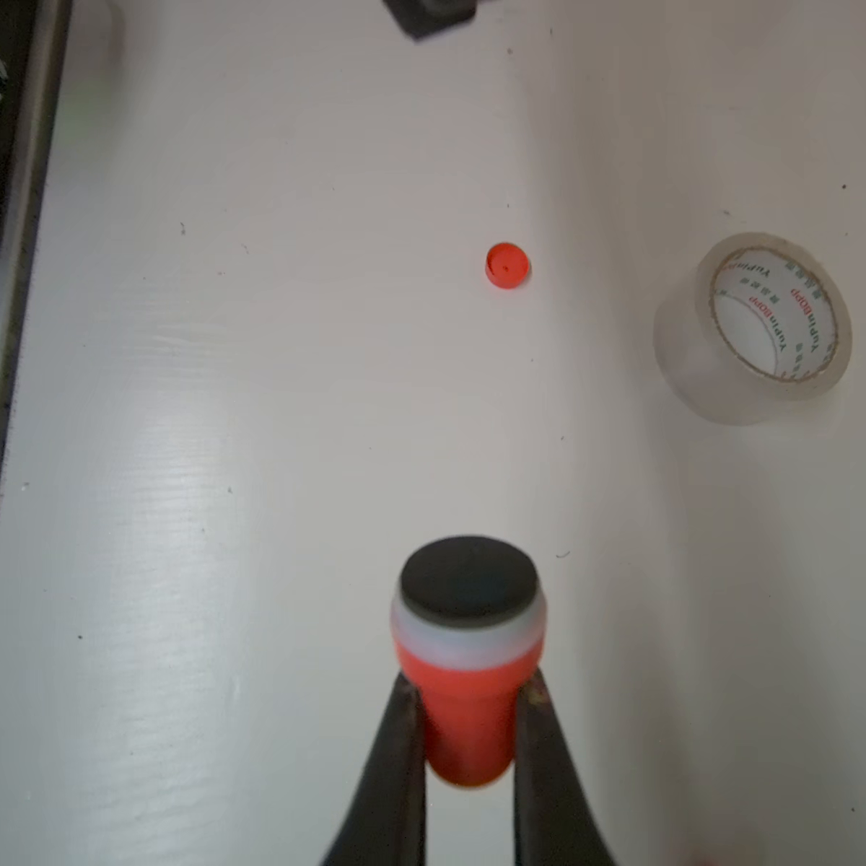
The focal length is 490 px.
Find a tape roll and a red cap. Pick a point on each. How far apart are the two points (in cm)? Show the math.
Tape roll: pixel (753, 329), depth ≈ 30.2 cm
Red cap: pixel (508, 263), depth ≈ 29.4 cm
Gap in the image plane ≈ 15.7 cm
Depth gap = 30.2 − 29.4 = 0.8 cm
Total distance = √(gap in the image plane² + depth gap²) = √(15.7² + 0.8²) = 15.7 cm
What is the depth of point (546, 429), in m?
0.272
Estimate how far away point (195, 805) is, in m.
0.205
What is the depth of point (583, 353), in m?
0.288
